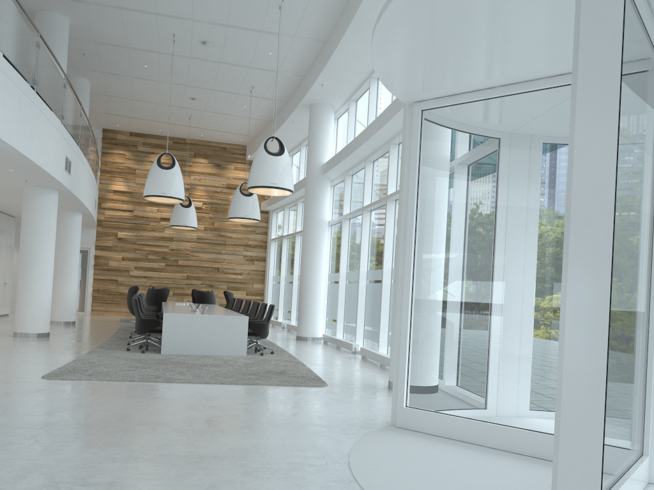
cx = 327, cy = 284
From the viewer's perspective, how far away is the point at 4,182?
1137 cm

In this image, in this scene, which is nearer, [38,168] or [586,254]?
[586,254]

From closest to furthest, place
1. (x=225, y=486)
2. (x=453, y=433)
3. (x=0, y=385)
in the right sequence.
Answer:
(x=225, y=486)
(x=453, y=433)
(x=0, y=385)

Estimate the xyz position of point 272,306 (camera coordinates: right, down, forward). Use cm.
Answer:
(-104, 42, 1074)

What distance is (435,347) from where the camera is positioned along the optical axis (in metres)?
5.23

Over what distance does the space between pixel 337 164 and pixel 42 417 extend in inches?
380

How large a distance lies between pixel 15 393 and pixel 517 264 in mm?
5200

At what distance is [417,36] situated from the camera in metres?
4.07

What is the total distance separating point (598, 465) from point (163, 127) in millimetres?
19693

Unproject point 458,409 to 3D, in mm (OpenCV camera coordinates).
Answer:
(1172, 1124, 5058)

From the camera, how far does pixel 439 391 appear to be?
5.18 metres

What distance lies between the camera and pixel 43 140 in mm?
9574

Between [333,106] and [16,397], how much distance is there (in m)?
11.2

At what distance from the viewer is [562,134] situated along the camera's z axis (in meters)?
4.62

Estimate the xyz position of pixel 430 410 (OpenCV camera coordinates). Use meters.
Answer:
(0.95, 1.17, 5.23)

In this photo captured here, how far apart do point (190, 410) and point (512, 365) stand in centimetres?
310

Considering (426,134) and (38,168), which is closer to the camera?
(426,134)

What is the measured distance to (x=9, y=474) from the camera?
11.6 feet

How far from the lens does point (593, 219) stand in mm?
2432

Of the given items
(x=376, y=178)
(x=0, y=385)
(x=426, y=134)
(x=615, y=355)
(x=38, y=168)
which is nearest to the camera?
(x=615, y=355)

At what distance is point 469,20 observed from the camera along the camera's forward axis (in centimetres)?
380

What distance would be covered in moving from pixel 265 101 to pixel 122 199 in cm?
723
